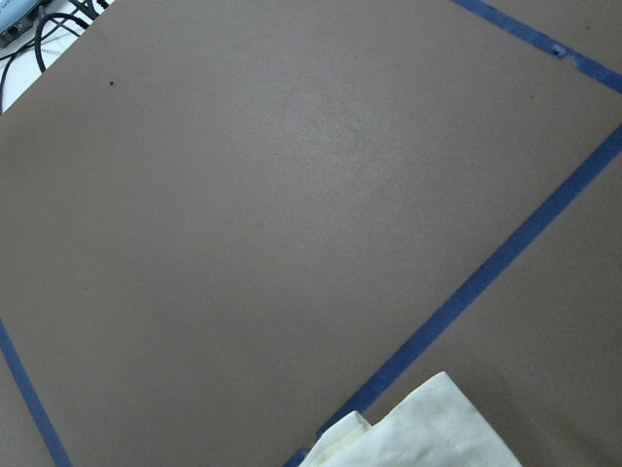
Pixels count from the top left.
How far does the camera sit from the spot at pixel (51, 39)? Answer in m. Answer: 0.58 m
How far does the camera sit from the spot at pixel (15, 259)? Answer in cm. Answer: 35 cm
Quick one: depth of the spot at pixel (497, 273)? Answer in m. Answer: 0.24 m
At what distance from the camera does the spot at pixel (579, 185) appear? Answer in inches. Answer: 10 in
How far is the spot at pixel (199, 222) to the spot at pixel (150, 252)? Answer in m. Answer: 0.04 m
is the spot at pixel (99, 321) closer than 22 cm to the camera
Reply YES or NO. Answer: NO
